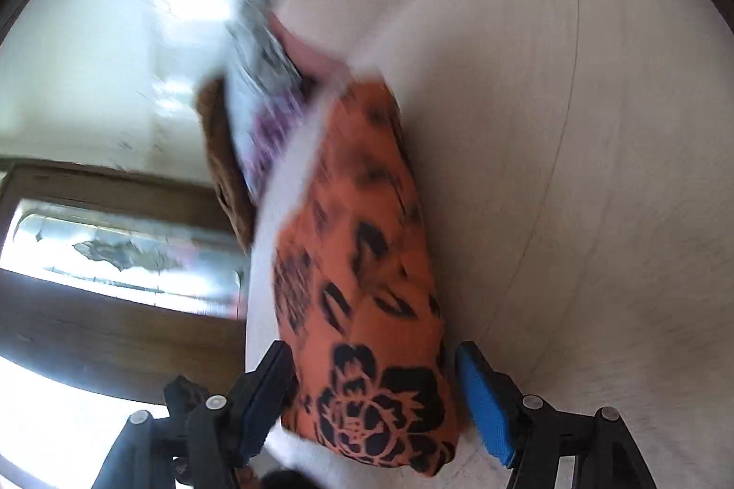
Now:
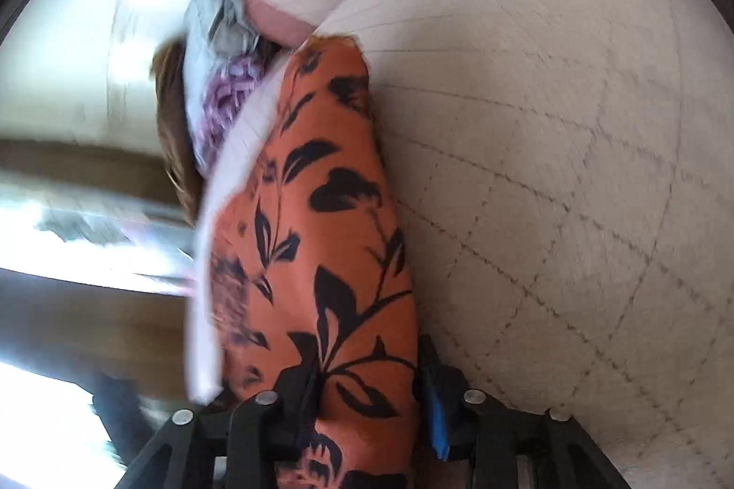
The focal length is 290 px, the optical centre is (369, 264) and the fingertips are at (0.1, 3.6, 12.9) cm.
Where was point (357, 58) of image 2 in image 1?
[384, 89]
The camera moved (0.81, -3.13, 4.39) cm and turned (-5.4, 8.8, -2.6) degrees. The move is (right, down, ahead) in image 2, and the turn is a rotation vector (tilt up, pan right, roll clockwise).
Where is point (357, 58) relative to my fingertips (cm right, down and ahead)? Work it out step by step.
Same point in image 1: (384, 89)
Lens distortion: too large to triangulate
Depth: about 14.4 cm
Right of the camera: about -0.8 cm
Down from the camera: about -12.6 cm
Offset = (right, down, depth) - fingertips = (-0.8, -12.6, 14.4) - (0.1, 3.6, 12.9) = (-0.9, -16.2, 1.5) cm
Would the fingertips close on that exact spot? no
